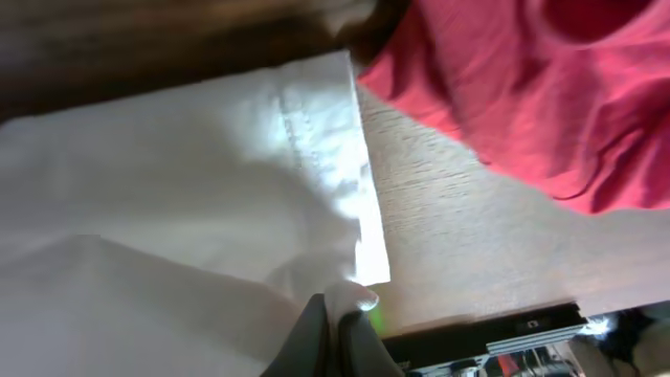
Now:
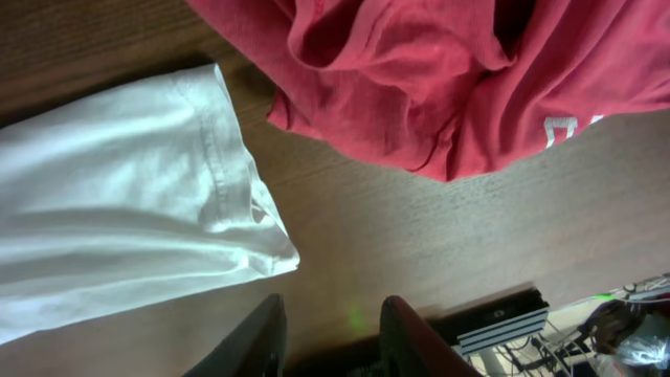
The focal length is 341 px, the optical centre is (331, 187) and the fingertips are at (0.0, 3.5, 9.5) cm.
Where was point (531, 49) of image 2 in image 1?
out of view
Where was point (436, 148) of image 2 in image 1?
[599, 171]
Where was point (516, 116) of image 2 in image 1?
out of view
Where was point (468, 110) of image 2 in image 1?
[663, 123]
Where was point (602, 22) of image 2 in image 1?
out of view
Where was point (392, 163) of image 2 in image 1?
[542, 187]
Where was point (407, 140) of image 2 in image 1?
[580, 159]
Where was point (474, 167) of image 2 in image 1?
[627, 198]
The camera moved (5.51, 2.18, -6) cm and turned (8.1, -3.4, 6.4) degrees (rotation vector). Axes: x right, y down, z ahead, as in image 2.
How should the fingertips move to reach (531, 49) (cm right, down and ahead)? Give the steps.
Match in image 1: out of view, so can't triangulate
Estimated depth ≈ 14.3 cm
Right of the camera = (x - centre x) · depth / focal length = (531 - 331) · 14.3 / 341 = 8.4 cm
Down from the camera = (y - centre y) · depth / focal length = (49 - 187) · 14.3 / 341 = -5.8 cm
From the fingertips = (right, down, depth) - fingertips = (8.4, -5.8, 14.3) - (0.0, 3.5, 9.5) = (8.4, -9.3, 4.8) cm
Would the fingertips close on that exact spot? no
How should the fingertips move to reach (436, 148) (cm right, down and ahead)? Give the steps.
Match in image 1: (599, 171)
Lens distortion: small
Corrected for the turn = (599, 171) rotated by (-8.1, 3.4, -6.4) degrees = (632, 187)
Disparity in x = 632 - 436 = 196 px
Pixels from centre = 632 - 331 = 301 px
Depth = (focal length · move right - pixels from centre · move ahead) / disparity = (341 · 5.51 - 301 · (-6)) / 196 = (1878.91 - (-1806)) / 196 = 3684.91 / 196 = 18.8 cm
Right of the camera = (x - centre x) · depth / focal length = (436 - 331) · 18.8 / 341 = 5.8 cm
Down from the camera = (y - centre y) · depth / focal length = (148 - 187) · 18.8 / 341 = -2.2 cm
From the fingertips = (right, down, depth) - fingertips = (5.8, -2.2, 18.8) - (0.0, 3.5, 9.5) = (5.8, -5.7, 9.3) cm
Would the fingertips close on that exact spot? no
